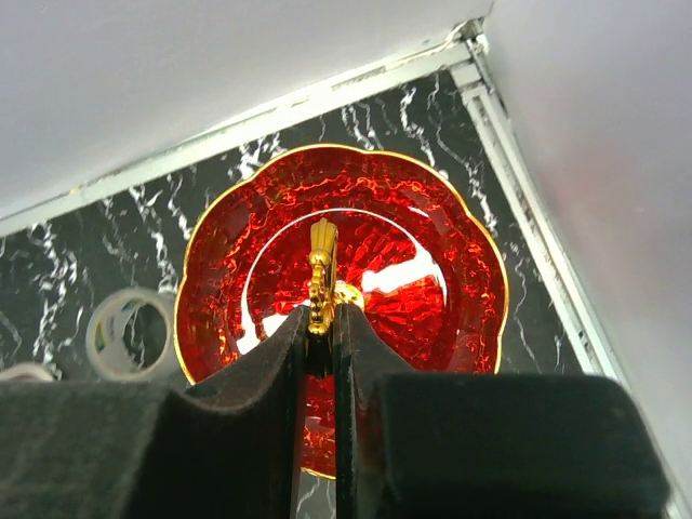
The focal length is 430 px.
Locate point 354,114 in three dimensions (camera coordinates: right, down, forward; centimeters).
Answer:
(0.8, -16.9, 48.1)

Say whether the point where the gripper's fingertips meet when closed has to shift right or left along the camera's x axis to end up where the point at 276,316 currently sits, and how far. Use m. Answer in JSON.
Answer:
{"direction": "left", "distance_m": 0.028}

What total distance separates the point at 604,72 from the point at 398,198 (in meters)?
0.234

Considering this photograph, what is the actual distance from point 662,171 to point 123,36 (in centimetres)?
43.0

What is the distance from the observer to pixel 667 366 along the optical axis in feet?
1.215

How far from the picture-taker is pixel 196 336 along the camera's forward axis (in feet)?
0.673

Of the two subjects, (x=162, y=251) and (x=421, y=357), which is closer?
(x=421, y=357)

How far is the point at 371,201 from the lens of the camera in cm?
22.4

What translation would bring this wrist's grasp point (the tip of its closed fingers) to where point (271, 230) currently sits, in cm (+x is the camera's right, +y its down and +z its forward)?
(-3.1, -3.4, 7.5)

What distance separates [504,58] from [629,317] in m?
0.302

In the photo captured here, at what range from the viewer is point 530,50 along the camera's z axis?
415mm

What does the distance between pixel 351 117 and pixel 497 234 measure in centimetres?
20.6

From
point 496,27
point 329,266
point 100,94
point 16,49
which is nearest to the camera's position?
point 329,266

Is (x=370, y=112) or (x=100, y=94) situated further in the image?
(x=370, y=112)

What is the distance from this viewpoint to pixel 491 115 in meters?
0.476

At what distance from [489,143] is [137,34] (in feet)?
1.156

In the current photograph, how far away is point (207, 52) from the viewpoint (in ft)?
1.285

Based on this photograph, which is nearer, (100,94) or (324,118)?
(100,94)

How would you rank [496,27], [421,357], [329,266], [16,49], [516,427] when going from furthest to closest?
1. [496,27]
2. [16,49]
3. [421,357]
4. [329,266]
5. [516,427]

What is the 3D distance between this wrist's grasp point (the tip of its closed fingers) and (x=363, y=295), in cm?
6.8

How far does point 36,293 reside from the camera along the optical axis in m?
0.480

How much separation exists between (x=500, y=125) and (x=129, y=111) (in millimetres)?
396

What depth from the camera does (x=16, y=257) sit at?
1.606 feet

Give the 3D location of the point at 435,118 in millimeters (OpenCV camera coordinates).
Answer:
(98, -161, 472)

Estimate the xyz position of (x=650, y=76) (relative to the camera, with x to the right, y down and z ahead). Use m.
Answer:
(0.207, -0.128, 0.287)

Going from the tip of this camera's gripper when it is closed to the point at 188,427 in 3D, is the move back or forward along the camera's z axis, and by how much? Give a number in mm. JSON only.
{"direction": "back", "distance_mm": 115}

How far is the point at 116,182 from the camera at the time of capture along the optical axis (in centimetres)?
49.4
